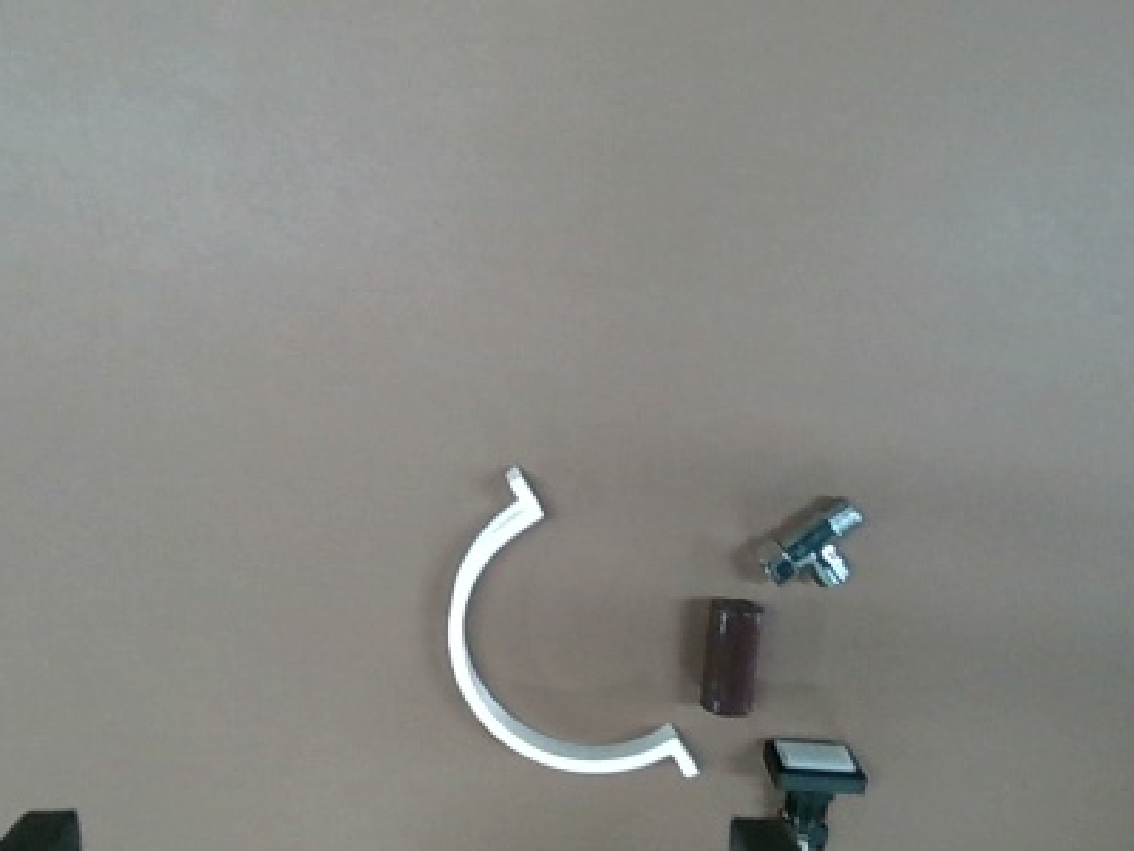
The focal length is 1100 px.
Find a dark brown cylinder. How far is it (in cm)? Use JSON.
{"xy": [732, 622], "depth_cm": 60.2}
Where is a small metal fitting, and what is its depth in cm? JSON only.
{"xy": [800, 548], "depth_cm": 59.8}
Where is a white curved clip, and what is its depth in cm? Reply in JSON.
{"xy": [537, 747], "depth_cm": 61.9}
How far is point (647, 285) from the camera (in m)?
0.598
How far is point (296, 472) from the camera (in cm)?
61.7
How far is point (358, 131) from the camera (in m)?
0.588
